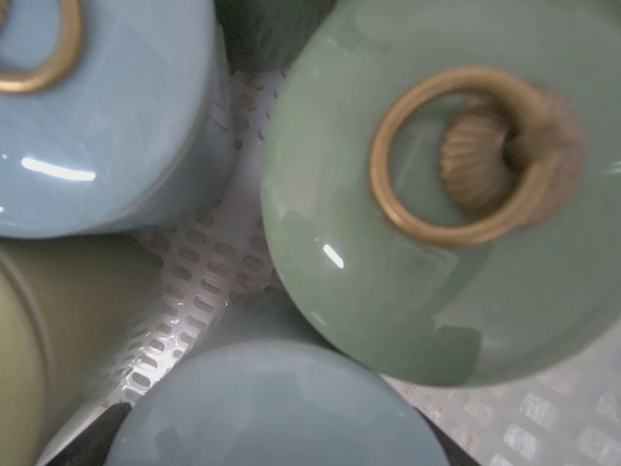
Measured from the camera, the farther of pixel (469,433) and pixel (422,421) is pixel (469,433).
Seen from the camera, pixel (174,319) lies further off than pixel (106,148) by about 8.6 centimetres.
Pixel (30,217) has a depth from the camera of 5.0 centimetres.
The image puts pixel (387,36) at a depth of 5.9 centimetres.
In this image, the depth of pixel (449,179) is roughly 5.5 centimetres.
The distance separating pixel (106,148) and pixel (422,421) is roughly 9.2 centimetres.
